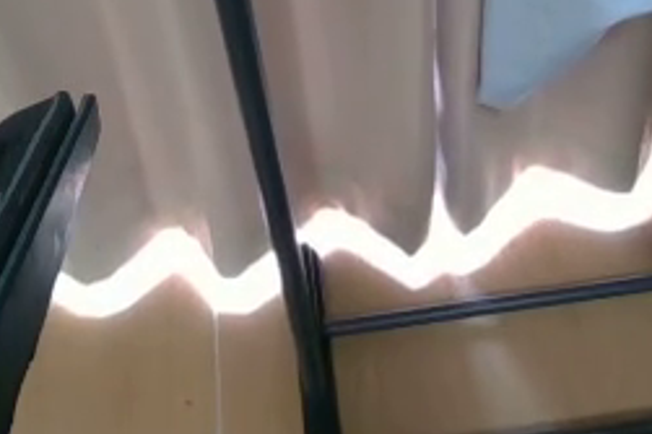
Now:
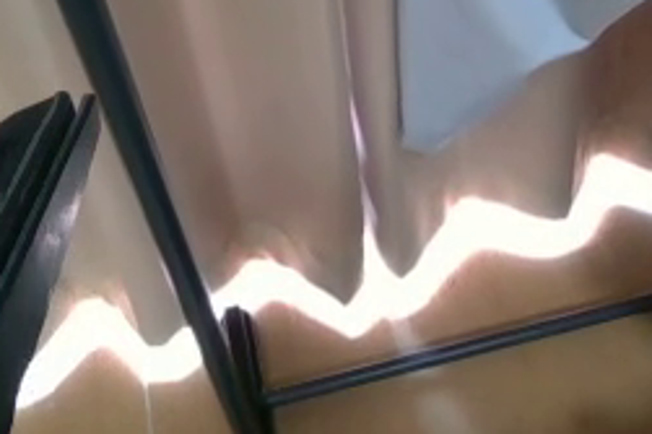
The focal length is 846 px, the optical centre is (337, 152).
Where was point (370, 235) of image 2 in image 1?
[439, 190]
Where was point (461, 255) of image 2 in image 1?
[523, 222]
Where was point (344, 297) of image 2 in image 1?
[409, 249]
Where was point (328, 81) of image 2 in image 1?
[415, 25]
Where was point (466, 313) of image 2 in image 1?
[524, 274]
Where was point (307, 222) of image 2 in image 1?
[381, 175]
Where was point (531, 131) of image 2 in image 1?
[600, 98]
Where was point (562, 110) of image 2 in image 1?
[632, 80]
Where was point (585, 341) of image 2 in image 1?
[636, 307]
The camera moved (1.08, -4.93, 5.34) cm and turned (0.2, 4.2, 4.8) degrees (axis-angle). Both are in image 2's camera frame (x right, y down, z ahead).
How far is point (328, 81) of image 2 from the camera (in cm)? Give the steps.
In image 1: (415, 25)
Lens distortion: small
Without the rotation = (415, 25) rotated by (-0.2, -4.2, -4.8) degrees = (342, 25)
Disparity in y = 25 - 81 = -56 px
Pixels from centre = 25 - 152 = -127 px
Depth = (focal length * move down - pixels from centre * move ahead) / disparity = (846 * (-4.93) - (-127) * 5.34) / (-56) = (-4170.78 - (-678.18)) / (-56) = -3492.6 / (-56) = 62.4 cm
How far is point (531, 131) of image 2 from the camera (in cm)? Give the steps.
In image 1: (600, 98)
Lens distortion: small
Without the rotation = (600, 98) rotated by (-0.2, -4.2, -4.8) degrees = (528, 83)
Disparity in y = 83 - 131 = -48 px
Pixels from centre = 83 - 152 = -69 px
Depth = (focal length * move down - pixels from centre * move ahead) / disparity = (846 * (-4.93) - (-69) * 5.34) / (-48) = (-4170.78 - (-368.46)) / (-48) = -3802.32 / (-48) = 79.2 cm
